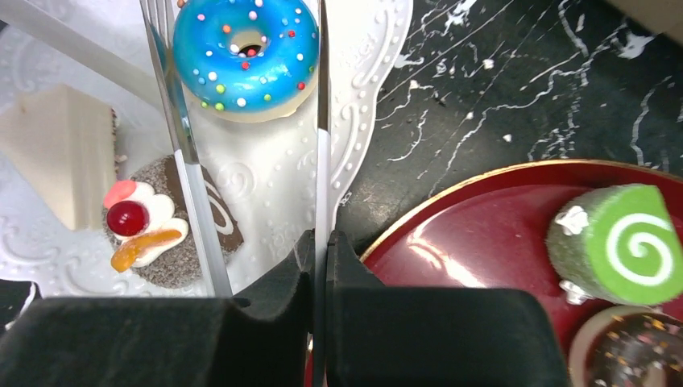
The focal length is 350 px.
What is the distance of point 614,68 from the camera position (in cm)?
21.7

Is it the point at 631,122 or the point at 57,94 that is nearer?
the point at 57,94

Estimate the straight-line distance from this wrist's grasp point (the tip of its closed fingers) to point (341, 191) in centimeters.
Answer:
5.7

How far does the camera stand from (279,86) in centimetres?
17.3

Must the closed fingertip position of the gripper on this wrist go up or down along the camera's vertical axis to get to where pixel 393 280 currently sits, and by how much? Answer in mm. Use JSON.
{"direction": "down", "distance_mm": 31}

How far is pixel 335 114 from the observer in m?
0.207

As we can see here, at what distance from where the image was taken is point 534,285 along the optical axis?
20.3cm

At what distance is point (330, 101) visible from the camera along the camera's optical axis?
0.195 m

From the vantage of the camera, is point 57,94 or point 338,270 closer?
point 338,270

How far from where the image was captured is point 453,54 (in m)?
0.221

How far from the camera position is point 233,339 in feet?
0.131

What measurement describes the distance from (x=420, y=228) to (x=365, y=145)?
0.192 feet

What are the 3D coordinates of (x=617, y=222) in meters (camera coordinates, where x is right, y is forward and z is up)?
(0.136, 0.171, -0.012)

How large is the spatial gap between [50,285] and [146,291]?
0.058 m

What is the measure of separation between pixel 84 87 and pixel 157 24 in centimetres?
7.1

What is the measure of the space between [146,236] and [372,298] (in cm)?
18.4

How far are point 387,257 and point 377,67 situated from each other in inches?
4.42

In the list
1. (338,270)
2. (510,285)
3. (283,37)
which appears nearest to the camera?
(338,270)

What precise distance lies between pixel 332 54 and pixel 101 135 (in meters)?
0.142

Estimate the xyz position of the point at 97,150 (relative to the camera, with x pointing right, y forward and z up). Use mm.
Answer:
(-138, 195, 26)

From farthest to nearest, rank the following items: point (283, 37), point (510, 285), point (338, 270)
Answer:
1. point (510, 285)
2. point (283, 37)
3. point (338, 270)

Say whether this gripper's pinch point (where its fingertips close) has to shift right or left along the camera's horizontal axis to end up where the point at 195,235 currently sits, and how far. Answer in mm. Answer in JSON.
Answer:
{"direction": "left", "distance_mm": 66}

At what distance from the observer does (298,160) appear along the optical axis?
0.681ft

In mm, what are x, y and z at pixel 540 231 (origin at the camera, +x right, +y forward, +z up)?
(117, 205, -21)

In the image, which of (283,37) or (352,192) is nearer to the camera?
(283,37)

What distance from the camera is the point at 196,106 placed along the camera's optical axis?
21.5 cm

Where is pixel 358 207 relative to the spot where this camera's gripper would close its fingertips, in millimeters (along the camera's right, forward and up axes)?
(17, 64, 11)
